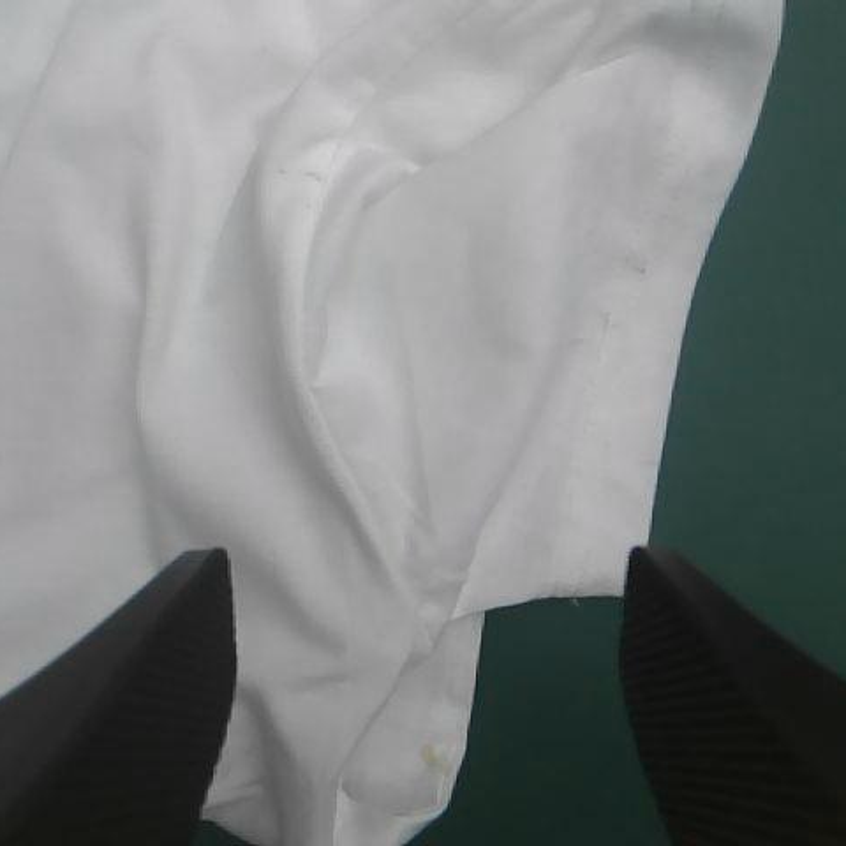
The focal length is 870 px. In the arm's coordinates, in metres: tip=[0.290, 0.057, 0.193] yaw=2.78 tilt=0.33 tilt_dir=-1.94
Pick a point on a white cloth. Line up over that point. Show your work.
White cloth: pixel (311, 286)
Going straight down, the gripper lands at: (414, 489)
Error right in the image ≈ -0.026 m
Error up in the image ≈ 0.053 m
Image right, in the arm's axes = (cos(yaw), sin(yaw)) = (cos(2.78), sin(2.78)) = (-0.935, 0.354)
Image up, in the arm's axes = (-sin(yaw), cos(yaw)) = (-0.354, -0.935)
Move = error right · image right + error up · image up = -0.026 · (-0.935, 0.354) + 0.053 · (-0.354, -0.935) = (0.006, -0.059) m
Goal = tip + move = (0.290, 0.057) + (0.006, -0.059) = (0.296, -0.002) m
Length of the move = √(0.006² + (-0.059)²) = 0.059 m
Lined up already (within 0.02 m)? 0.059 ≥ 0.02, so no
